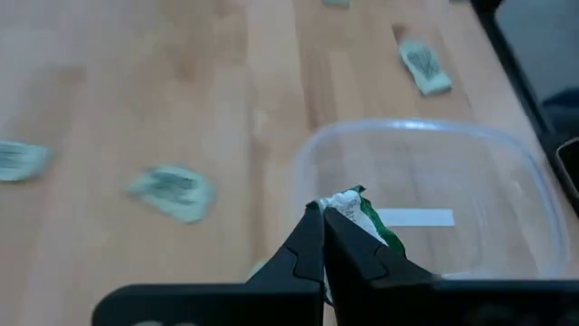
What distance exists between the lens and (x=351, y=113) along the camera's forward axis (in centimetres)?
24.0

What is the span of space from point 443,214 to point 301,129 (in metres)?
0.121

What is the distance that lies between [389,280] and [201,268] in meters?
0.156

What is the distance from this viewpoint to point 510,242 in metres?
0.198

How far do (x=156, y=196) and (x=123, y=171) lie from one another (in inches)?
1.40

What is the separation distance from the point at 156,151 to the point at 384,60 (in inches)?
8.29

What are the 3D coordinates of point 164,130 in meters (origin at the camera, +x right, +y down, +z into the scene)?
(-0.100, -0.028, 0.229)

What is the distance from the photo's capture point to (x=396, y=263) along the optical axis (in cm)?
6.5

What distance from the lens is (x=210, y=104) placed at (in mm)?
241

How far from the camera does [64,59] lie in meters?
0.258

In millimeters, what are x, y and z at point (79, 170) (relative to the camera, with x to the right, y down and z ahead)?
(-156, 3, 213)

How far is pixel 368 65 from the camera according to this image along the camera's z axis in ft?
0.865

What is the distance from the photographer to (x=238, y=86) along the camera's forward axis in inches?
9.83

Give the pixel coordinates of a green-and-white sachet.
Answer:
(362, 215)

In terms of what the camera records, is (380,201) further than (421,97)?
No

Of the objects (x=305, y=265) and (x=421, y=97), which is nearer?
(x=305, y=265)

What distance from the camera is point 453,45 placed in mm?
278

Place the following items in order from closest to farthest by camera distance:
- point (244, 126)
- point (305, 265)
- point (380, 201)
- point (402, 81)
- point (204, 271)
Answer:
point (305, 265) < point (204, 271) < point (380, 201) < point (244, 126) < point (402, 81)
